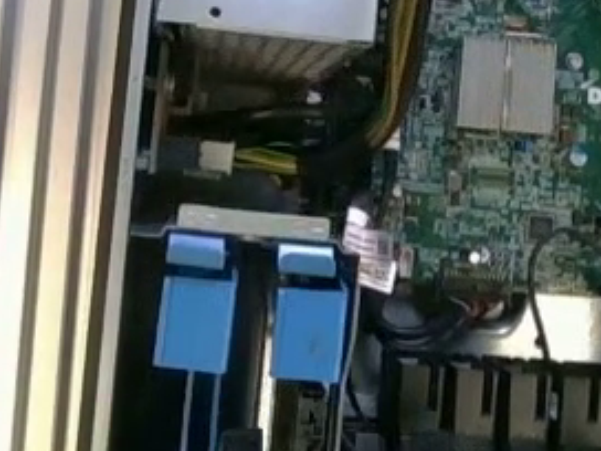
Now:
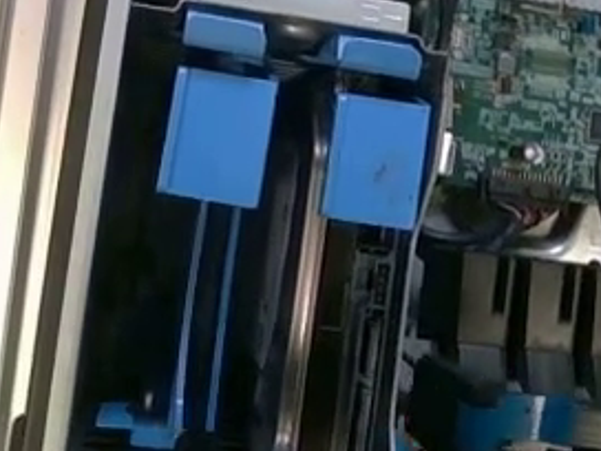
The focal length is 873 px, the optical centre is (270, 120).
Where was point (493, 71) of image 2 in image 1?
[444, 188]
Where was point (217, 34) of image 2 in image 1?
[190, 255]
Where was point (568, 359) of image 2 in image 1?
[490, 444]
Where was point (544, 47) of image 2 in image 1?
[487, 164]
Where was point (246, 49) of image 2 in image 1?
[211, 263]
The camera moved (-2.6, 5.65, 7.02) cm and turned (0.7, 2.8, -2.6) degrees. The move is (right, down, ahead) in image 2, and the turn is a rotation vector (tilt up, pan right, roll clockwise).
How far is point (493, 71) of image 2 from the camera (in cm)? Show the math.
Match in image 1: (444, 188)
Lens distortion: small
Without the rotation = (444, 188) rotated by (-0.7, -2.8, 2.6) degrees = (397, 205)
Shift in y = 205 - 71 = 134 px
Pixels from centre = 205 - 120 = 85 px
Depth = (focal length * move down - pixels from centre * move ahead) / shift = (873 * 5.65 - 85 * 7.02) / 134 = (4932.45 - 596.7) / 134 = 4335.75 / 134 = 32.4 cm
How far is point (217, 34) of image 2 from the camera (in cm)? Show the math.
Match in image 1: (190, 255)
Lens distortion: small
Without the rotation = (190, 255) rotated by (-0.7, -2.8, 2.6) degrees = (140, 262)
Shift in y = 262 - 34 = 228 px
Pixels from centre = 262 - 120 = 142 px
Depth = (focal length * move down - pixels from centre * move ahead) / shift = (873 * 5.65 - 142 * 7.02) / 228 = (4932.45 - 996.84) / 228 = 3935.61 / 228 = 17.3 cm
